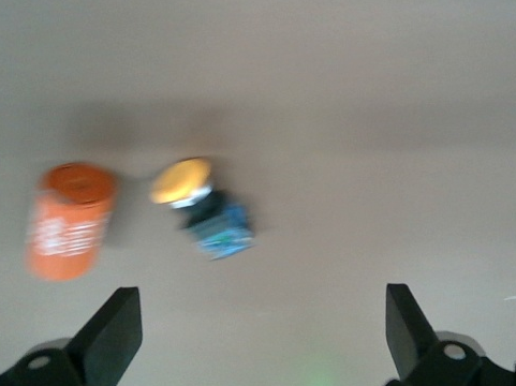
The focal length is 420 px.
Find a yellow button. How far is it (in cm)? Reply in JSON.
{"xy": [182, 178], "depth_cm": 29.4}
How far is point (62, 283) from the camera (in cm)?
36.8
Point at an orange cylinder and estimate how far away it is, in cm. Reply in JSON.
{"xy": [75, 199], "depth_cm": 28.2}
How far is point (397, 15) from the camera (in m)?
0.262
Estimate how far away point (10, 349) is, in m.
0.409
